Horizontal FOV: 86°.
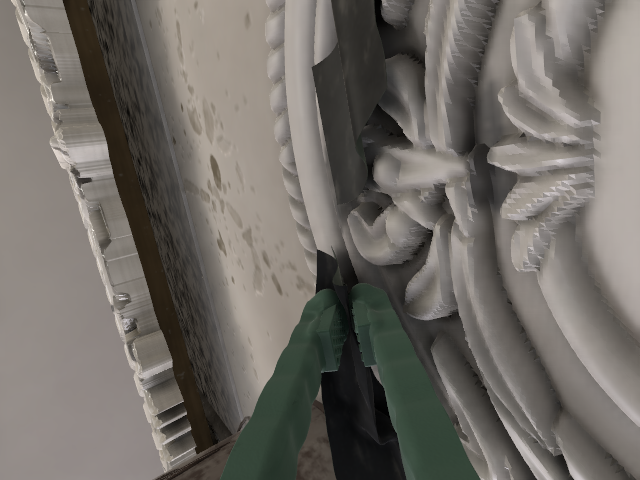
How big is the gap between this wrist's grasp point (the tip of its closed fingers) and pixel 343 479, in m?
0.084

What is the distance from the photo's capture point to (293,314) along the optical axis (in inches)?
12.54

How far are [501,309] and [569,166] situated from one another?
0.058 m

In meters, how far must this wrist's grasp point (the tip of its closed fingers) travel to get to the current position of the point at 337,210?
0.056

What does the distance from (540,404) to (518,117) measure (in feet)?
0.328

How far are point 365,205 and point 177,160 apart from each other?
0.418 metres

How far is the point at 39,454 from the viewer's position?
1665 mm

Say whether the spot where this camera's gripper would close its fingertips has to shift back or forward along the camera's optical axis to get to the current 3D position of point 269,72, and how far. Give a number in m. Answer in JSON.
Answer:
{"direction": "forward", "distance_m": 0.048}

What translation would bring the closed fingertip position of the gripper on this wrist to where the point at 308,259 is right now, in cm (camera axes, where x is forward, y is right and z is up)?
(7.1, -2.2, 2.2)

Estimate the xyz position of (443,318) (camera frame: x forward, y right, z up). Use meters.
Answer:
(0.160, 0.058, -0.037)

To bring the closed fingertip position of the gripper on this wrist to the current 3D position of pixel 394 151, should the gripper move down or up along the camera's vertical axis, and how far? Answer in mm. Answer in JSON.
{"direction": "up", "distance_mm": 73}

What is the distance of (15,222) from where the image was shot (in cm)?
155.8

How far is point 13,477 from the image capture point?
161.5cm

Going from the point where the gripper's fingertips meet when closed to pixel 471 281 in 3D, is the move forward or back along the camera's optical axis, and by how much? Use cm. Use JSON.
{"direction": "back", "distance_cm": 4.1}

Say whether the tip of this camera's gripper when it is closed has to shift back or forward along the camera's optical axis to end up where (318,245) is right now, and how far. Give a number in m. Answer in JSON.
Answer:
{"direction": "forward", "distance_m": 0.048}

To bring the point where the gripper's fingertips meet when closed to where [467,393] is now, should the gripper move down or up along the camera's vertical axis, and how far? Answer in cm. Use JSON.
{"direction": "down", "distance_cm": 3.2}

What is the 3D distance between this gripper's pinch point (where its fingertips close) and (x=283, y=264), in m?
0.147

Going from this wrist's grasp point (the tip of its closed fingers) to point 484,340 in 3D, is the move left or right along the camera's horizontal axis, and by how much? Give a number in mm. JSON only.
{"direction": "right", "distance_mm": 51}

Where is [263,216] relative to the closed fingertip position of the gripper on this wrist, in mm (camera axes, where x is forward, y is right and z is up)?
(146, -66, 57)

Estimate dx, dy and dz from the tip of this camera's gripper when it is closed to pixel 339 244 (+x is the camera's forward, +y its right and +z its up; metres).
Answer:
(0.033, -0.002, 0.033)
